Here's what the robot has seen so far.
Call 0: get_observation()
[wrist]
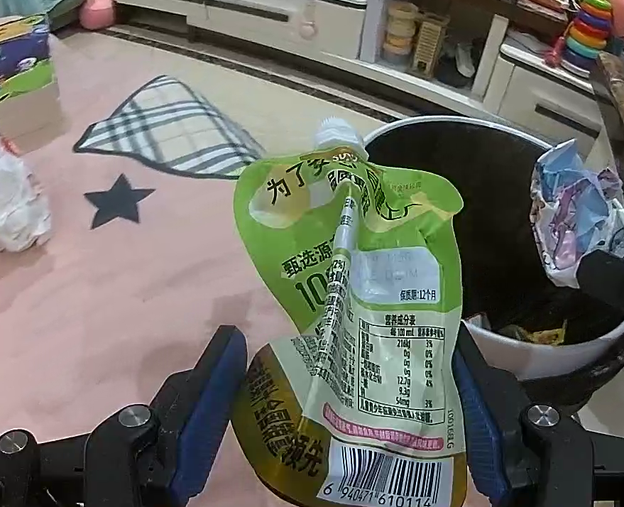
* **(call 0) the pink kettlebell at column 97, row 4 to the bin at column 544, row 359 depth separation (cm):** 128
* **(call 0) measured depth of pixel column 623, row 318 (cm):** 20
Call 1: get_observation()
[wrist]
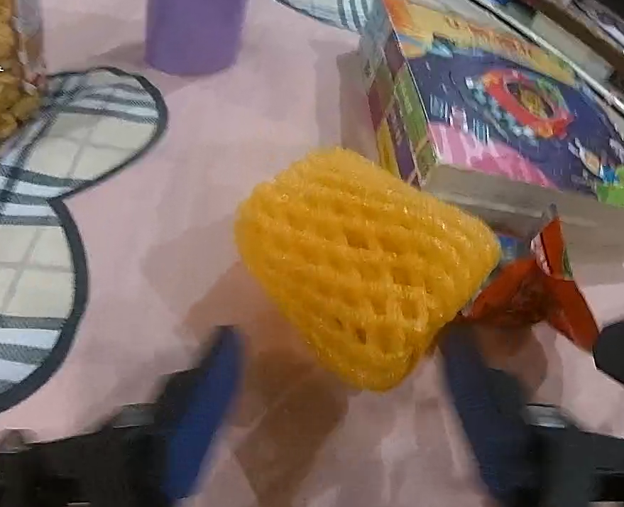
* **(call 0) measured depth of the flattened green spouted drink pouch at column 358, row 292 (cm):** 11
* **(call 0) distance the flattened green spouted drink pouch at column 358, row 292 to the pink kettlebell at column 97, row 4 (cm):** 192
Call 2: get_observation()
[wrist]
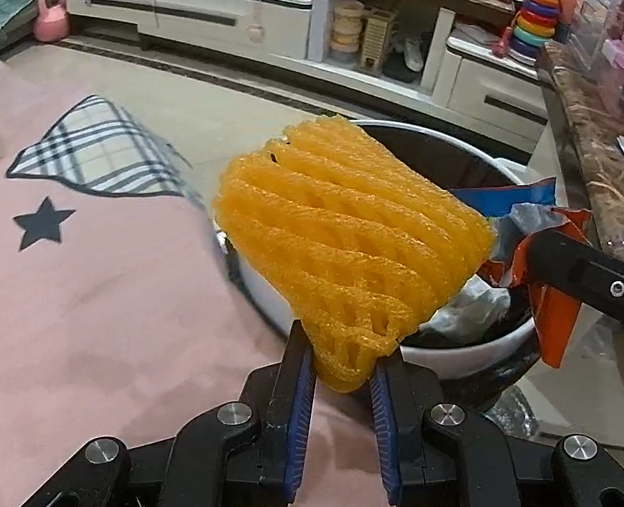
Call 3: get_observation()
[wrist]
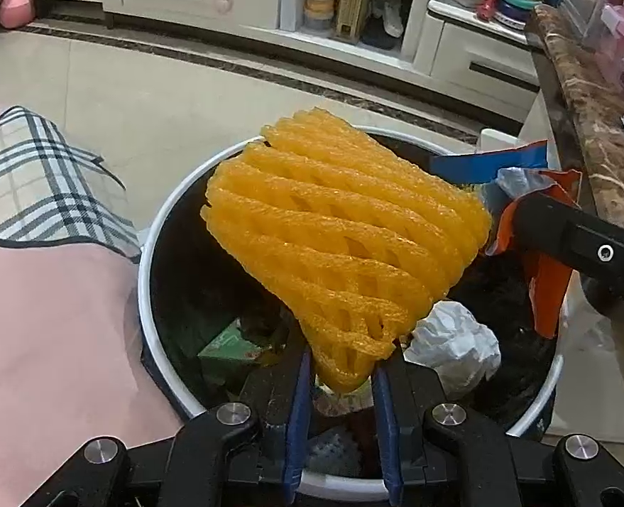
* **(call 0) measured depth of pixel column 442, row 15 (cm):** 115
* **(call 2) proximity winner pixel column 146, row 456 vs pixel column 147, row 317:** pixel column 146, row 456
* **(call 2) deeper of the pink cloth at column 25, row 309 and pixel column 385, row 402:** pink cloth at column 25, row 309
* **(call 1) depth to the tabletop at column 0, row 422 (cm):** 10
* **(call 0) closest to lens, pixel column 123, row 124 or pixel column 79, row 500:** pixel column 79, row 500
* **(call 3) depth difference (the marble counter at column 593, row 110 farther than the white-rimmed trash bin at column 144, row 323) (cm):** 26
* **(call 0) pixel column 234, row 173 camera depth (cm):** 28
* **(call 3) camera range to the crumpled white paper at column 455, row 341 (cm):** 22
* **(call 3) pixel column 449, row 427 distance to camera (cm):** 7
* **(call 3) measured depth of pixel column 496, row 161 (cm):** 15
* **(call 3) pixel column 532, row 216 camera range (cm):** 13
